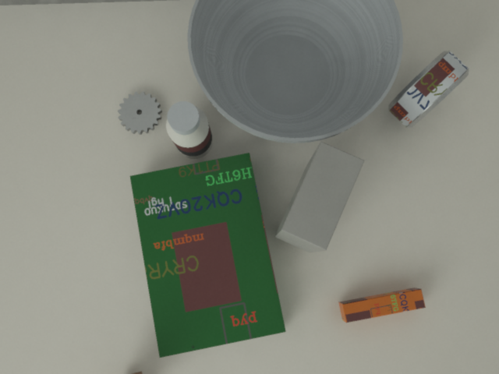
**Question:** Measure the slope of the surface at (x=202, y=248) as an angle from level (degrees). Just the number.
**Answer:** 0

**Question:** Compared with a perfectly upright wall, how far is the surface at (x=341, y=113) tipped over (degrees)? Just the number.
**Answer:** 32

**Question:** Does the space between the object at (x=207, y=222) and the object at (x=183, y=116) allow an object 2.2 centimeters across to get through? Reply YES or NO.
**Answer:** NO

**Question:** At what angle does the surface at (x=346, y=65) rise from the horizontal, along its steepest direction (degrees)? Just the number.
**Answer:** 51

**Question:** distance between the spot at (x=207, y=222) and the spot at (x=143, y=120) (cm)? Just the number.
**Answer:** 14.3

